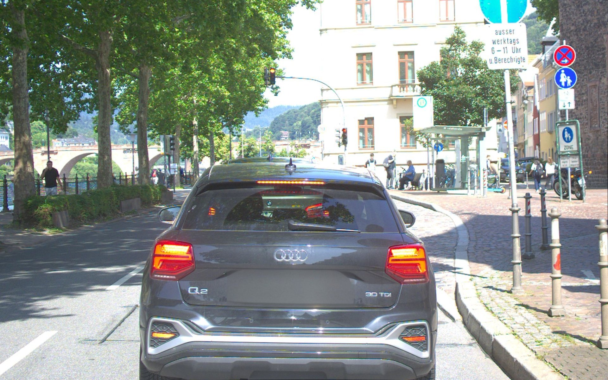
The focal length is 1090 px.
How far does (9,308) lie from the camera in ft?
38.4

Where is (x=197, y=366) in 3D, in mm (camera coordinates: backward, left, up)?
(-6031, 580, -998)

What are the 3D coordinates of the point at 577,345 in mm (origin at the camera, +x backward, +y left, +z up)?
(-7943, -2016, -1161)

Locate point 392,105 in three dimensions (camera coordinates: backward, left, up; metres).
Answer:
(-69.79, -5.84, 5.15)

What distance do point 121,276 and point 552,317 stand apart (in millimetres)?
6953

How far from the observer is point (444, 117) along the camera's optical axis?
4430cm

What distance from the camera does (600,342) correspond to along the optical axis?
7.94 metres

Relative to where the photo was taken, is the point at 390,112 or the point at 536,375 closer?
the point at 536,375

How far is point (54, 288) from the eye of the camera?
44.2ft

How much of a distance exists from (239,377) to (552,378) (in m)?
2.26

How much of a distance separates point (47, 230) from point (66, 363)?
62.3 ft

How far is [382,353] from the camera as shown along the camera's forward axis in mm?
5961

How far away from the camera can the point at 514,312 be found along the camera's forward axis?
9.54 m

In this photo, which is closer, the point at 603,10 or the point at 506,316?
the point at 506,316

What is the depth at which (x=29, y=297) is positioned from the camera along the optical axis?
41.1ft

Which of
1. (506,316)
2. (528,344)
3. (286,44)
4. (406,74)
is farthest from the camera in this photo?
(406,74)

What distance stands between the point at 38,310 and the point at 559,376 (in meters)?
6.18

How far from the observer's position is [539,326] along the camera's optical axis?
8.88 meters

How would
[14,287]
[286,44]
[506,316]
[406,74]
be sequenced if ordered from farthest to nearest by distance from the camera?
[406,74]
[286,44]
[14,287]
[506,316]

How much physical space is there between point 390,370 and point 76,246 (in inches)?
634

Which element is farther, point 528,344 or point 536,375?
point 528,344

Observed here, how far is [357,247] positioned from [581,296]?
5059mm

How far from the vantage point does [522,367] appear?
7.66 m
